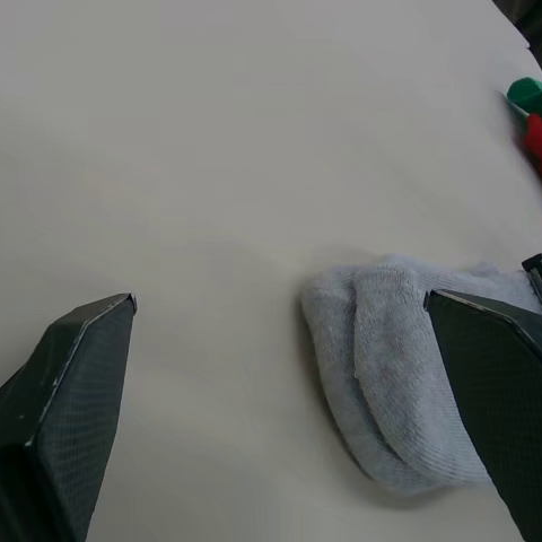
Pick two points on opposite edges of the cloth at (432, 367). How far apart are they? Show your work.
True span ≈ 6.5 cm
Edge pixels: (414, 260), (453, 486)
Apparent span = √((453 − 414)² + (486 − 260)²) = 229 px
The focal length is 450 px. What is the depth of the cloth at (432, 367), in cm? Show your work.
Depth = focal length × true span / apparent span = 450 × 6.5 / 229 = 12.8 cm
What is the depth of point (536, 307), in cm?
20.9
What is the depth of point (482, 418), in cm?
7.8
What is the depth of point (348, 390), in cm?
12.8
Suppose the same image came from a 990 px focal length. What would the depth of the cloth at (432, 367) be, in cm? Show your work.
Depth = focal length × true span / apparent span = 990 × 6.5 / 229 = 28.1 cm
